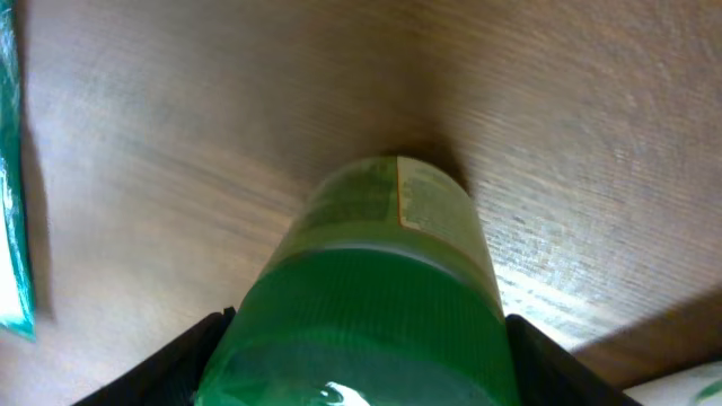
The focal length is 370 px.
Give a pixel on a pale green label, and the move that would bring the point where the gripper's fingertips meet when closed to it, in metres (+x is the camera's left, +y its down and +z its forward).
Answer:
[434, 209], offset (-0.021, -0.033, 0.004)

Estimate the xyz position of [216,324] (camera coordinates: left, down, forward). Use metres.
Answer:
(0.032, 0.027, 0.081)

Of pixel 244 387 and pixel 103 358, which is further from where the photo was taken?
pixel 103 358

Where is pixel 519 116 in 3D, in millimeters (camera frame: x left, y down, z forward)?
(-54, -28, 121)

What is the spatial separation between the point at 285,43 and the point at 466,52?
0.198ft

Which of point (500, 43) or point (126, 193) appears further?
point (126, 193)

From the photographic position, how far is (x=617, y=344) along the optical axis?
0.508 feet

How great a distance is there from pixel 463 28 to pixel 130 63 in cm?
12.4

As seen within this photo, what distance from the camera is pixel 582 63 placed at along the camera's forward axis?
0.110 metres

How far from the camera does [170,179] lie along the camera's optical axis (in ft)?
0.533

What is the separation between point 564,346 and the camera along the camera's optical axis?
0.527 ft

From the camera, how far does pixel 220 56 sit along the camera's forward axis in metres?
0.133

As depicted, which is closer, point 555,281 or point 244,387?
point 244,387

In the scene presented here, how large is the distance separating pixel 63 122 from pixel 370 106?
0.137 m

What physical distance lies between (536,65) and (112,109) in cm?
16.3

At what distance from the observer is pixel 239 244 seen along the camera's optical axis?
0.171 metres

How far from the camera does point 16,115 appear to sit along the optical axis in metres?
0.159

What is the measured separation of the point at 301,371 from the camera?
62mm
